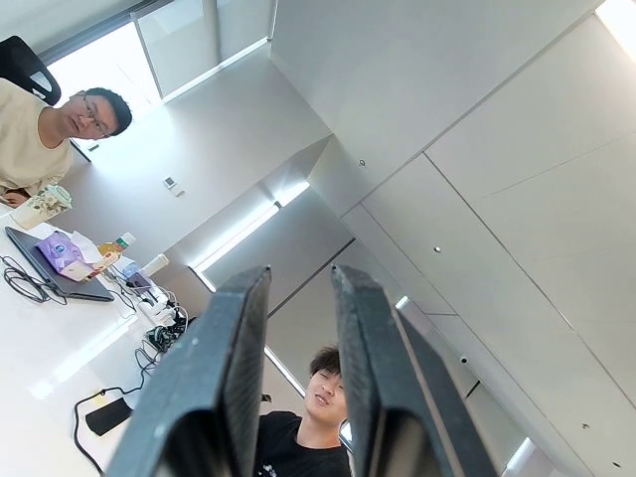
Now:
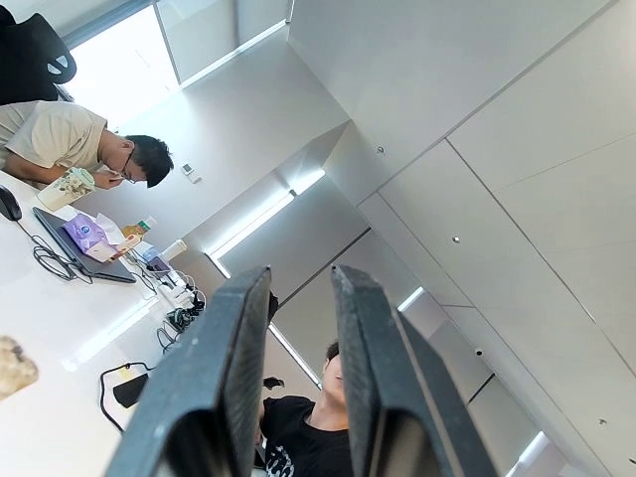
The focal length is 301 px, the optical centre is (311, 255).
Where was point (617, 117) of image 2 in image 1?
[585, 132]
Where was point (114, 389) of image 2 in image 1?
[88, 416]
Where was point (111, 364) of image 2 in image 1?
[86, 392]
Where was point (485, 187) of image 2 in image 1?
[463, 199]
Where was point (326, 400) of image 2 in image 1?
[311, 418]
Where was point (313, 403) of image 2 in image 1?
[300, 419]
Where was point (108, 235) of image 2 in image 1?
[84, 253]
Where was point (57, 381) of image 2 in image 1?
[27, 410]
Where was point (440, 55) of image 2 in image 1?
[417, 73]
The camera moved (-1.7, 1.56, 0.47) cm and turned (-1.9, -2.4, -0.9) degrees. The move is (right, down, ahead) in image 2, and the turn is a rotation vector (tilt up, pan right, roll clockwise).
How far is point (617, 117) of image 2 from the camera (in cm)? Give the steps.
Same point in image 1: (585, 132)
Lens distortion: small
With the camera's turn undone = (585, 132) rotated by (1.9, 2.4, 0.9) degrees = (615, 120)
Parallax in y = 120 - 117 = 3 px, too small to triangulate
Depth: about 132.1 cm
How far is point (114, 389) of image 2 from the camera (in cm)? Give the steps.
Same point in image 1: (88, 416)
Lens distortion: small
With the camera's turn undone = (88, 416) rotated by (1.9, 2.4, 0.9) degrees = (108, 396)
Parallax in y = 396 - 389 = 7 px, too small to triangulate
Depth: about 55.0 cm
